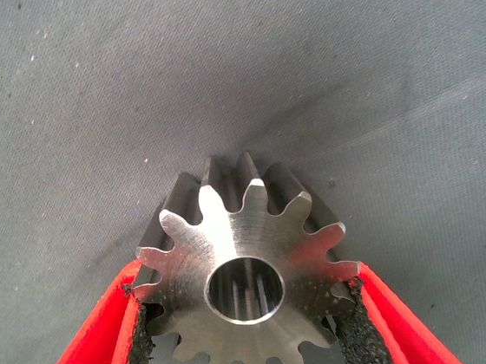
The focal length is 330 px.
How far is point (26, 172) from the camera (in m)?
0.102
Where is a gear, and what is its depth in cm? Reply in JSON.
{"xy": [236, 308], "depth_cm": 7.5}
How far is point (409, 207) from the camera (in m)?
0.108
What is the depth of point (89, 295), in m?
0.119
